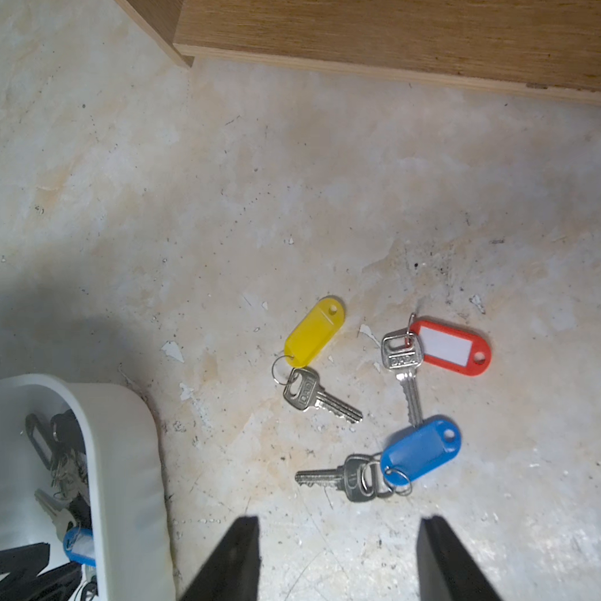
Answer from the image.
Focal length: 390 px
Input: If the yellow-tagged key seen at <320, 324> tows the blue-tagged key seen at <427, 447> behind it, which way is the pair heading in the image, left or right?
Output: left
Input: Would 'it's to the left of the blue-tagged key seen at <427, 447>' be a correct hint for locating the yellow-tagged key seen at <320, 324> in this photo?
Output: yes
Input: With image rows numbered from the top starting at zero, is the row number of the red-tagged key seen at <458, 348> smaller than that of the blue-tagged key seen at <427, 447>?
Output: yes
